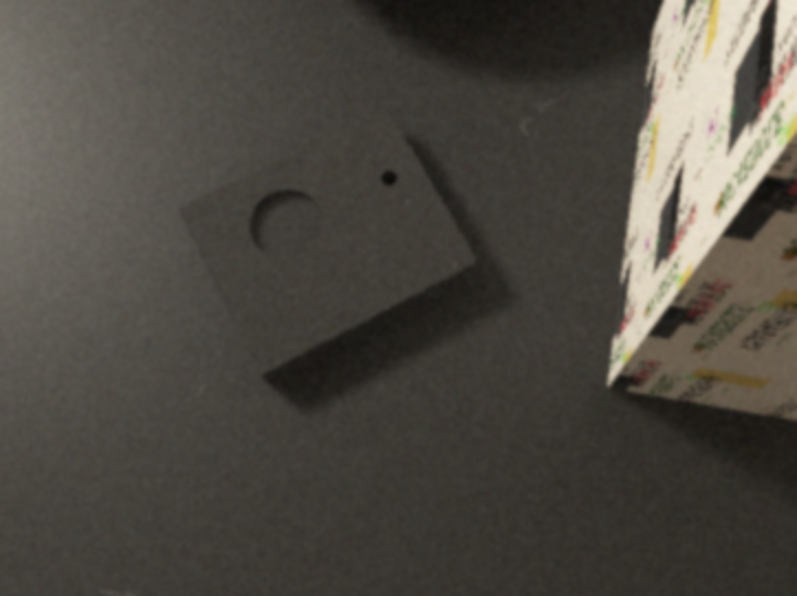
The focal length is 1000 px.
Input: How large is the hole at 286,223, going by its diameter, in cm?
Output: approximately 2.4 centimeters
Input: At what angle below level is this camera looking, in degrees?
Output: approximately 73°
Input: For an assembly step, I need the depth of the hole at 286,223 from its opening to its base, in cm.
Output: approximately 0.3 centimeters
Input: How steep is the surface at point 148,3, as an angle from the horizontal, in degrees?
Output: approximately 0°
